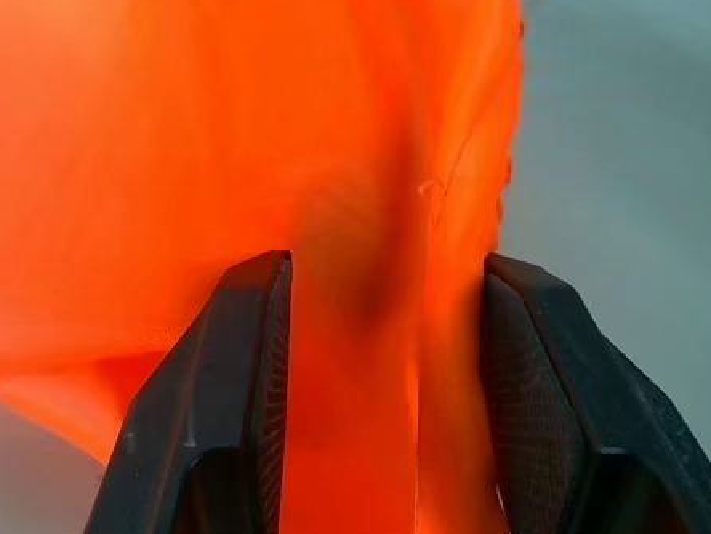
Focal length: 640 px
depth of the surface at 610,448
Use cm. Number only.
6.3
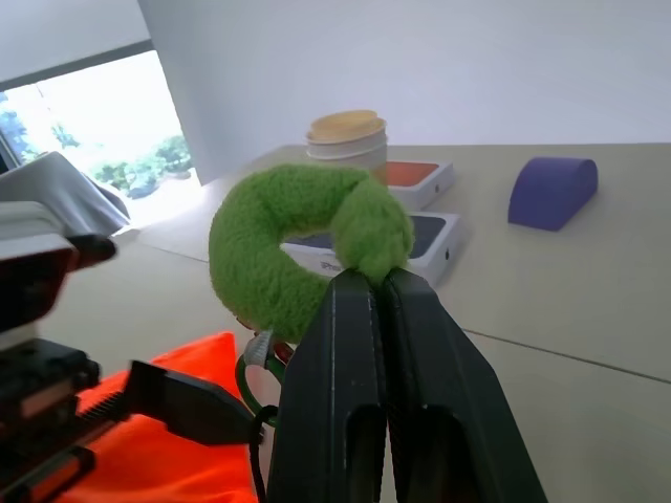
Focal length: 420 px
depth of the surface at 367,310
Use cm. Number only.
7.3
